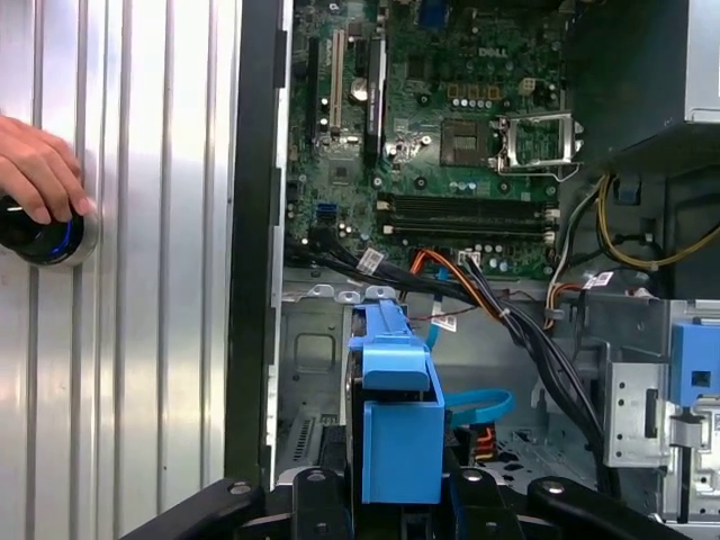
1. How far away from the viewer does the point at (719, 235) sit, in millimetres? Leave out the unit.
345
2. How far away from the viewer does the point at (516, 180) sit, in millimetres? Leave out the unit.
400
3. How far away from the viewer does the round knob seen at (45, 239) sit, in millimetres? Leave out the unit.
364
4. How far away from the viewer does the point at (333, 308) sit, in millimetres? Leave out the unit.
411
5. How far away from the viewer does the point at (459, 163) sit, in millimetres? Leave out the unit.
397
6. How far away from the viewer does the point at (407, 198) sit, in millimetres? Leave out the unit.
390
7. What's the depth to the point at (96, 473), in millimetres? Leave out the unit.
410
8. how far is the round knob seen at (45, 239) from the point at (516, 180) in real life
(Unit: millimetres) Leave out the unit.
406
